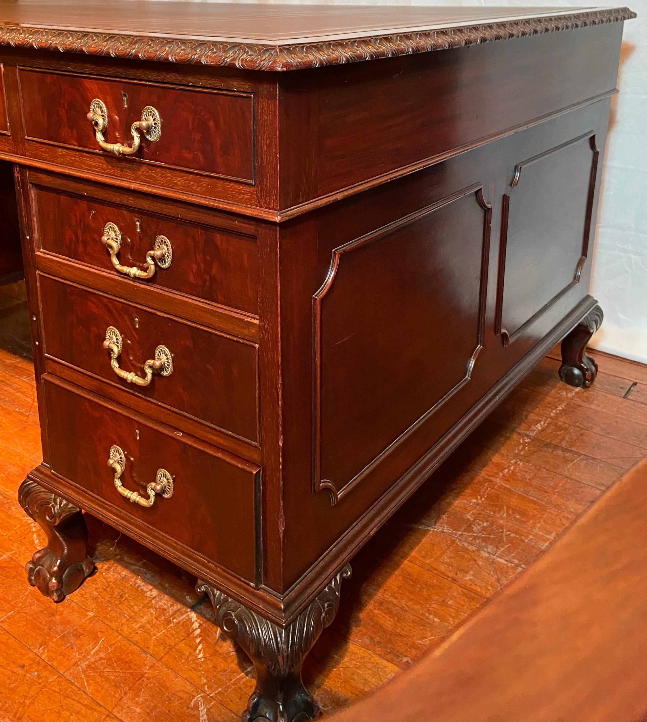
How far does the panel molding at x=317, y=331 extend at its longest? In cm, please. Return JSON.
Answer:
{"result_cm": 50}
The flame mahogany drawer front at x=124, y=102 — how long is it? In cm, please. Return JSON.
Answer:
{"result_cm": 31}
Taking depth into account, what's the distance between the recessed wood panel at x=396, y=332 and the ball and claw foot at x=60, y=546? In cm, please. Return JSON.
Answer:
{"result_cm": 69}
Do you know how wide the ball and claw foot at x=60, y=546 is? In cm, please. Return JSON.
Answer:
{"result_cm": 11}
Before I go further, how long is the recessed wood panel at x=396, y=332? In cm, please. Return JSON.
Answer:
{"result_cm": 50}
